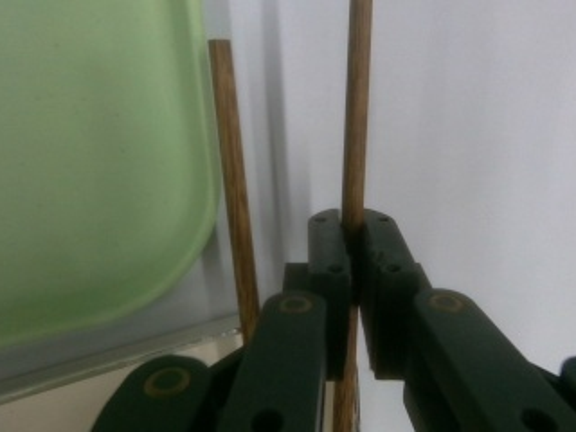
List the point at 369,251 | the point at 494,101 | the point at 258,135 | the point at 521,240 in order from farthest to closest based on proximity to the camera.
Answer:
1. the point at 521,240
2. the point at 494,101
3. the point at 258,135
4. the point at 369,251

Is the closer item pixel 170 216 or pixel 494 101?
pixel 170 216

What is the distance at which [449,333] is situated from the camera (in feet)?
0.197

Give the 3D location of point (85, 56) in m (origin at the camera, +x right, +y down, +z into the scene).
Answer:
(-0.044, -0.034, 0.087)

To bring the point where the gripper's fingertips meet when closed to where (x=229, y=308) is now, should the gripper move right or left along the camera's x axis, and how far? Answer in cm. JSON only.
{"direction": "left", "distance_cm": 3.4}

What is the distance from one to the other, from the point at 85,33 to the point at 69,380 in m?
0.085

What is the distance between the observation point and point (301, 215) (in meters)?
0.121

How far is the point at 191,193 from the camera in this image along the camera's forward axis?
0.100 meters

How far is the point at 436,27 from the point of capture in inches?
4.63

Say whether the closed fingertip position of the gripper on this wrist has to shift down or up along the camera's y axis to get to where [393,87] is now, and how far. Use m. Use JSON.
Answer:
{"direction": "up", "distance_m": 0.046}

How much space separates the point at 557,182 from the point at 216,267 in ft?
0.465

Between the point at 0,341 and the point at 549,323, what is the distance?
0.215m

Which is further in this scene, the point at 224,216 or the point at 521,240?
the point at 521,240

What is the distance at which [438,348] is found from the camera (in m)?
0.058

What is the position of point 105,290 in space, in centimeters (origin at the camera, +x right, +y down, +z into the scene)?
(-4.5, 1.9, 10.0)

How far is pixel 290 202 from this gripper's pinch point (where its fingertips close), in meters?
0.020

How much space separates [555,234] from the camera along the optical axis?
0.165 metres

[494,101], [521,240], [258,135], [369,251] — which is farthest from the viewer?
[521,240]

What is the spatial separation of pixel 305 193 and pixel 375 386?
3.54 inches

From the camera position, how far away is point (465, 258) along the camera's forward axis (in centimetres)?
15.1

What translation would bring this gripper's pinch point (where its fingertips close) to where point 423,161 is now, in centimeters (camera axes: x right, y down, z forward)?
(3.0, -2.5, 1.9)

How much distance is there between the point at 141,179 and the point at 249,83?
3.7 centimetres

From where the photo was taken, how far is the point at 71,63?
0.086 meters

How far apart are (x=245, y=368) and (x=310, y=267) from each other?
2.8 cm

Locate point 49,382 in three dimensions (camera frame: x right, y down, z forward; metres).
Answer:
(-0.061, 0.043, 0.103)

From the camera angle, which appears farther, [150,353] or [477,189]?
[477,189]

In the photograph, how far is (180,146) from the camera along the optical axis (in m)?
0.097
